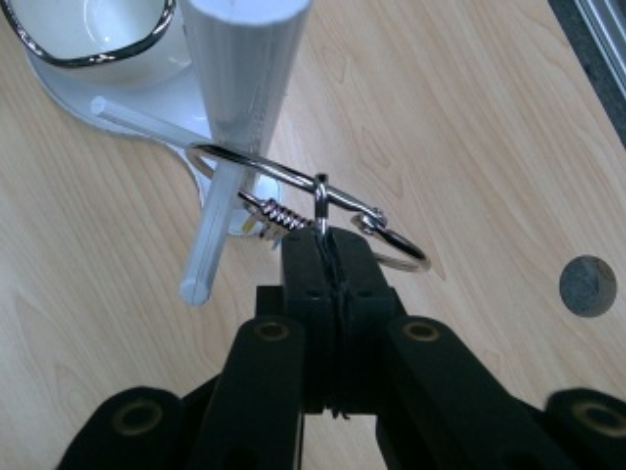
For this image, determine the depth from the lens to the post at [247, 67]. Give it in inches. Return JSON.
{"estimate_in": 2.6}
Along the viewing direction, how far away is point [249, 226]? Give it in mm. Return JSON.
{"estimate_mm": 295}
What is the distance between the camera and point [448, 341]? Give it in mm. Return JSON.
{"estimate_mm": 70}
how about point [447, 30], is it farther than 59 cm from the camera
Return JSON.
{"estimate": false}
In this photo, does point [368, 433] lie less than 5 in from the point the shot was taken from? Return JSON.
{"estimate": false}
